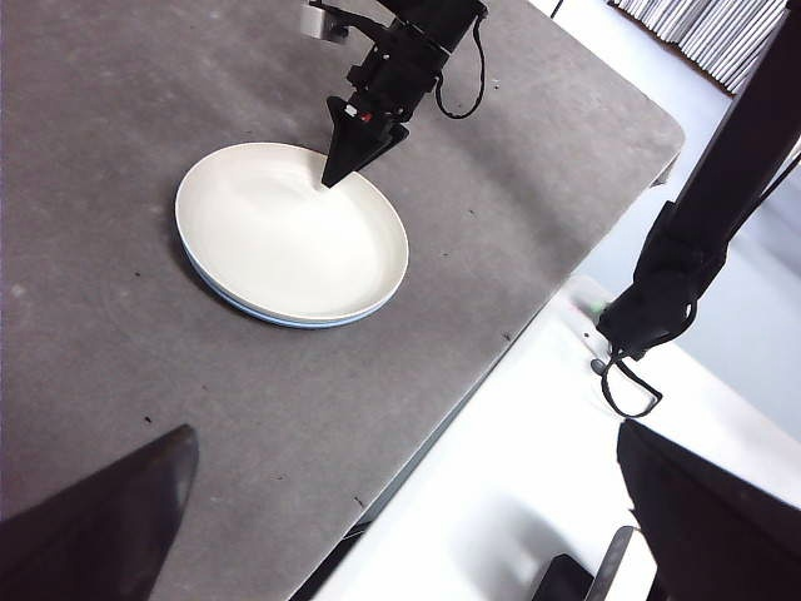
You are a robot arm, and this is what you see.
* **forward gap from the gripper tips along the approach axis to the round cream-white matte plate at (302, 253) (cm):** 40
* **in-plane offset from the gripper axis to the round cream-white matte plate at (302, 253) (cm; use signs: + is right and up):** [-10, -7]
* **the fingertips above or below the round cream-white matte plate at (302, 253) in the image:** below
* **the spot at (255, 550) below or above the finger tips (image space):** below
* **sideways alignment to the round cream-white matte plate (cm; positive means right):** -10
